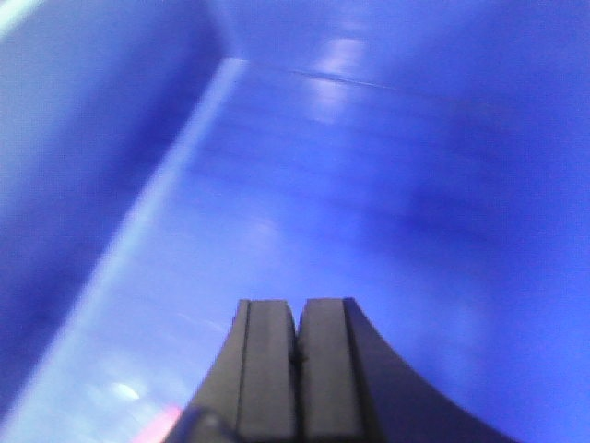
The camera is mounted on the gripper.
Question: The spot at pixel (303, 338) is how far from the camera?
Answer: Looking through the camera, the spot at pixel (303, 338) is about 98 millimeters away.

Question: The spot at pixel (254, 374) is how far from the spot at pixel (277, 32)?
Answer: Going straight from the spot at pixel (277, 32) to the spot at pixel (254, 374) covers 426 millimeters.

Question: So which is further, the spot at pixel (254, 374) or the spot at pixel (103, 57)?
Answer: Between the spot at pixel (254, 374) and the spot at pixel (103, 57), the object deeper in the scene is the spot at pixel (103, 57).

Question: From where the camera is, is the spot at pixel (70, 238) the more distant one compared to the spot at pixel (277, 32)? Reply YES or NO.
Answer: NO.

